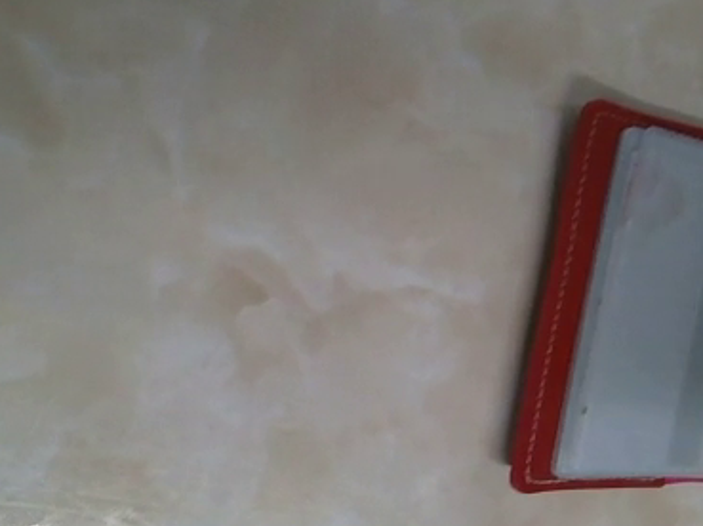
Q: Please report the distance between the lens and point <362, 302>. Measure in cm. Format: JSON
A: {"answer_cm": 18.1}
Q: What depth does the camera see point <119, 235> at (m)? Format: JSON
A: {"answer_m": 0.158}
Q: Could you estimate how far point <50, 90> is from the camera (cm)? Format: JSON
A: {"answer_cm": 14.9}
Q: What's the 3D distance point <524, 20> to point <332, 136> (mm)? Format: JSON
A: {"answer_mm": 58}
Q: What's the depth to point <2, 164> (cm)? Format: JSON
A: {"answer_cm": 14.7}
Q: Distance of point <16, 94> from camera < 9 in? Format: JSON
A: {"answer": true}
